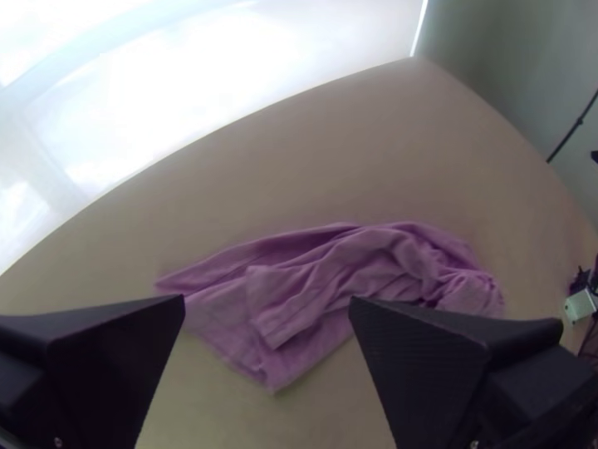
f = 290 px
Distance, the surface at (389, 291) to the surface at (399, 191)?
approx 16.6 centimeters
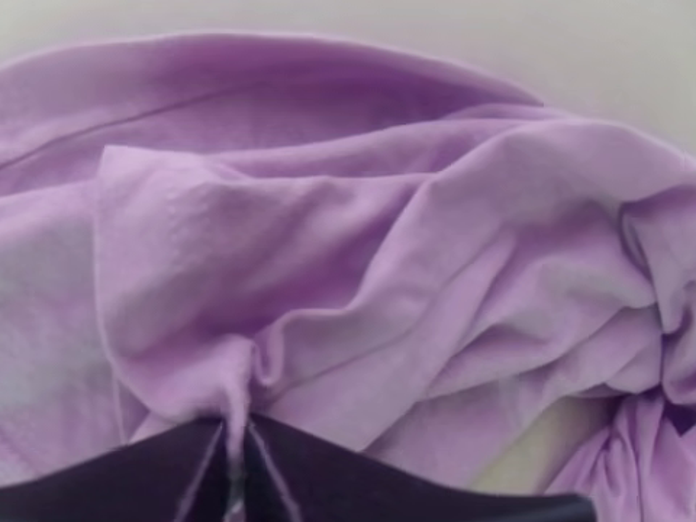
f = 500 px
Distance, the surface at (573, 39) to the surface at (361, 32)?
approx 14.5 centimeters
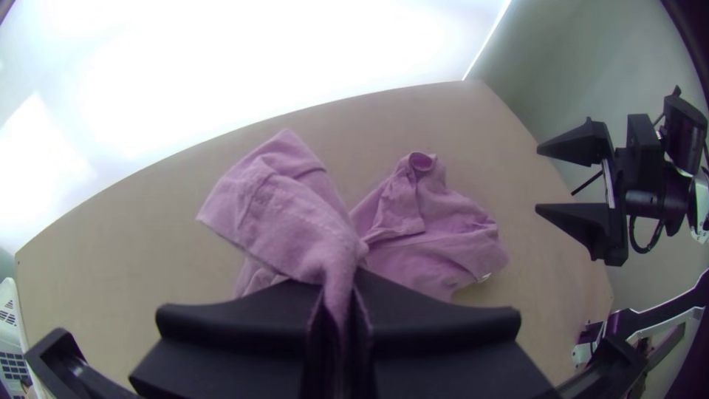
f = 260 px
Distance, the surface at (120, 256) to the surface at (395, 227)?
approx 36.1 centimeters
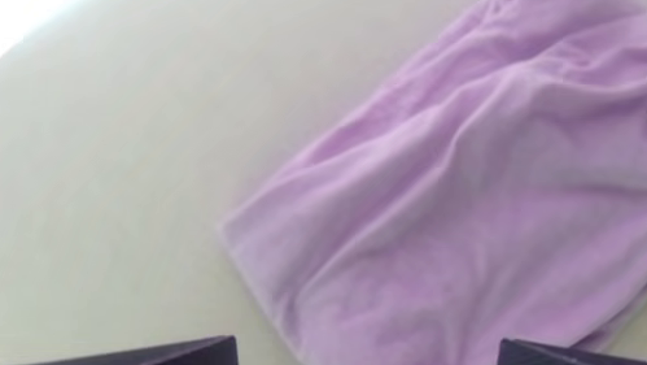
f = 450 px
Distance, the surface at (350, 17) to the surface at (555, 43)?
approx 11.2 centimeters
